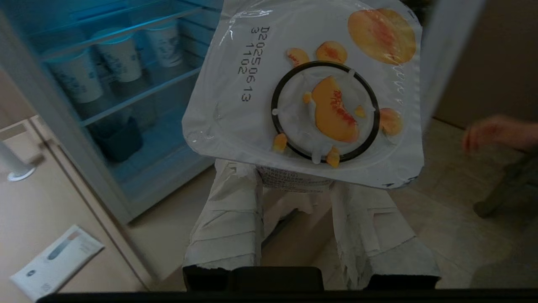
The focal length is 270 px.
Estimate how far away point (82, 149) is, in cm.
40.4
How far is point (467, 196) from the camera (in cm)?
161.6
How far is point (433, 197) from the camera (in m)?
1.609
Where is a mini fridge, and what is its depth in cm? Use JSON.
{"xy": [101, 57], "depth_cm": 53.3}
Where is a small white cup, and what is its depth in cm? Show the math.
Pixel: (116, 49)
Opposite edges: (107, 64), (137, 55)
Apparent span = √((137 - 107)² + (64 - 55)²) = 31 px
True span ≈ 6.0 cm
Distance from the camera = focal length · true span / apparent span = 270 · 6.0 / 31 = 52.3 cm
